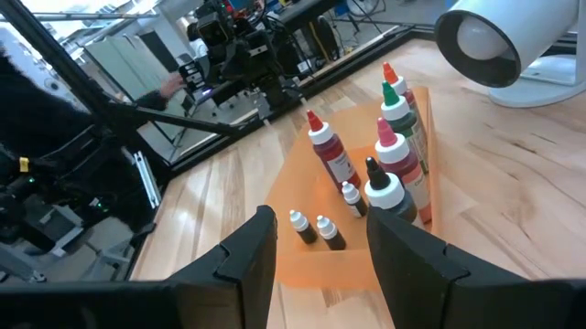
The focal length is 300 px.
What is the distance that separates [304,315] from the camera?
28.8cm

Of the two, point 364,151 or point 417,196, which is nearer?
point 417,196

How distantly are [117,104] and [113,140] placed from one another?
0.179 m

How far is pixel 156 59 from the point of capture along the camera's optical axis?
4.620 meters

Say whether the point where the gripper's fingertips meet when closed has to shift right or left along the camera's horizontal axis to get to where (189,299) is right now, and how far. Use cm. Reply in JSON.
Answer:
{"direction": "left", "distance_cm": 2.4}

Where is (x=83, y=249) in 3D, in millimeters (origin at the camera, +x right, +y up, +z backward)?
(-1828, -710, -2560)

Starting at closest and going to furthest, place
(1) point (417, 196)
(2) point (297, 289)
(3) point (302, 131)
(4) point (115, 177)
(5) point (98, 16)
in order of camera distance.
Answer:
1. (1) point (417, 196)
2. (2) point (297, 289)
3. (3) point (302, 131)
4. (4) point (115, 177)
5. (5) point (98, 16)

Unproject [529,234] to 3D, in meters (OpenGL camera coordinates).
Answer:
(0.194, -0.055, -0.243)

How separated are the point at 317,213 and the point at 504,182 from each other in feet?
0.693

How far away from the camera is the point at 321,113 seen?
0.647m

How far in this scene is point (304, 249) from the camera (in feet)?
1.161

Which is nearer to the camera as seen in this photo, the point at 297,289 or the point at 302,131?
the point at 297,289

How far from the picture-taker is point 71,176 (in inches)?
30.53

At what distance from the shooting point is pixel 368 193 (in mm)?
222

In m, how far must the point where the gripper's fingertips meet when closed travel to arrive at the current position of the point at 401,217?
0.129

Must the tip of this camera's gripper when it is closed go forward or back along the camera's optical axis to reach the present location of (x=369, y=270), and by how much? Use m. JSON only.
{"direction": "forward", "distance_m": 0.140}

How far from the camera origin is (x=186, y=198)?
0.653 m

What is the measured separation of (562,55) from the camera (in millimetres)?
372

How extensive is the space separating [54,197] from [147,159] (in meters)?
0.262

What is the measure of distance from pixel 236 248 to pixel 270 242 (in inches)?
0.64

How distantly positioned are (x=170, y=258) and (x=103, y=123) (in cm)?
40.8

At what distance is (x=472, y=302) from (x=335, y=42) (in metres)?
2.173

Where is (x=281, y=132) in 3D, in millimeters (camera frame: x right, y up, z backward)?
(-29, 83, -681)

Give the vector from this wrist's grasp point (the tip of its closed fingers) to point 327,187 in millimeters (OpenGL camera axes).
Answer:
(37, -10, -321)

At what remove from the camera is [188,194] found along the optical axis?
0.665 meters

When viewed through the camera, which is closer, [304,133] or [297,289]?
[297,289]

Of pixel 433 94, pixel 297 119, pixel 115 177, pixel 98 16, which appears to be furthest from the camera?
pixel 98 16
